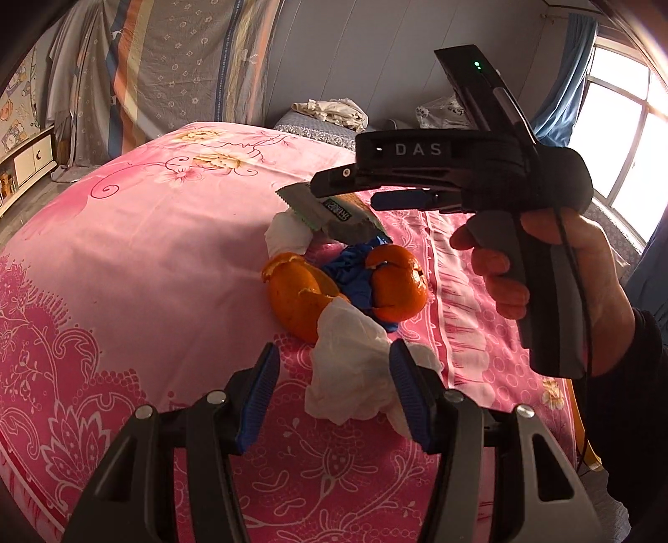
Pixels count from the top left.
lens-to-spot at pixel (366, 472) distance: 4.2 in
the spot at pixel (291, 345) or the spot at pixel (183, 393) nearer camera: The spot at pixel (183, 393)
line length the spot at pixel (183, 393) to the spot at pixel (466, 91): 8.8 in
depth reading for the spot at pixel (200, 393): 4.5 in
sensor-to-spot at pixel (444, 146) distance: 3.8 in
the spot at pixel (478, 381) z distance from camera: 6.7 in
